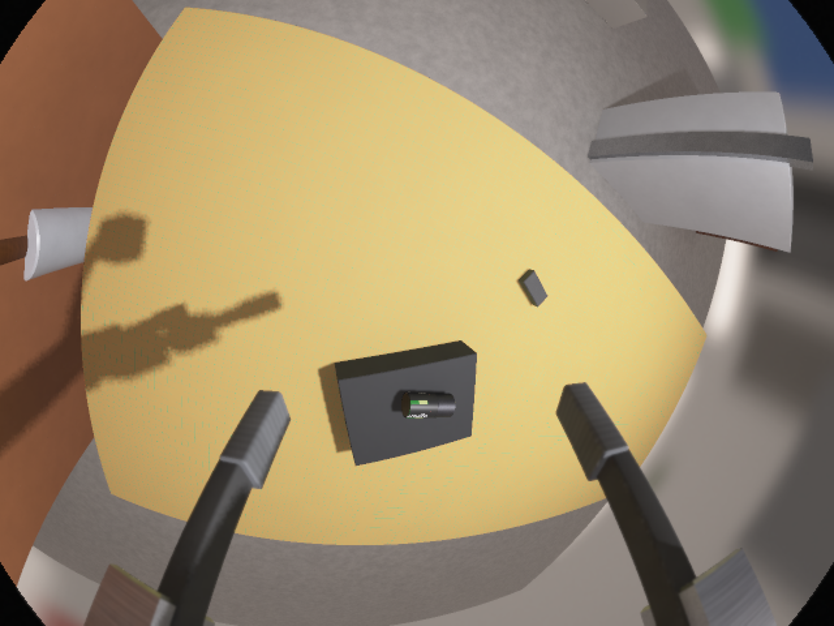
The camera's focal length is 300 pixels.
How far ahead, along the approach direction, is the box at (x=386, y=389) from the gripper fingers?
Answer:
Measured along the approach axis, the fingertips are short of the box at (x=386, y=389) by 16.2 centimetres.
Estimate how far the block at (x=533, y=287) sits to the left or right of the gripper tips.
Answer:
The lateral shift required before the jaws line up with the block at (x=533, y=287) is 14.2 centimetres to the right.
How far ahead of the fingertips, in the direction they point, is the battery at (x=428, y=404)?
Answer:
Moving straight along its axis, the tool tip reaches the level of the battery at (x=428, y=404) after 15.0 centimetres.
Check: the box at (x=386, y=389) lies to the left of the end effector?
Answer:
Yes
To center the gripper on the point at (x=177, y=209), go left or right?
Answer:
Relative to my fingers, the point at (x=177, y=209) is on my left.
If the gripper moves 60 centimetres in the direction it points, is it still short of the block at (x=533, y=287), or not?
Answer:
No
What is the lateral distance, with direction, from the gripper tips to the battery at (x=428, y=404)?
Answer:
To line the gripper up with the battery at (x=428, y=404), it needs to move 0.9 centimetres to the right.
Determine if the end effector, advanced 5 centimetres along its pointing direction, would still be short of the point at (x=159, y=440).
Answer:
Yes
